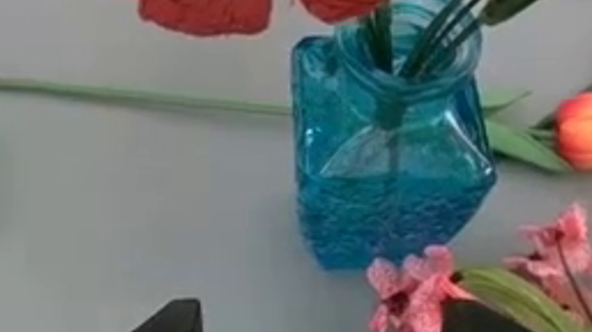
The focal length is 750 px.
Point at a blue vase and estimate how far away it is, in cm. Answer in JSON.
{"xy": [388, 132], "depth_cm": 24.6}
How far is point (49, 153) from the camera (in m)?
0.362
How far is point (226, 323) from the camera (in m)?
0.320
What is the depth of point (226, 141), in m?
0.366
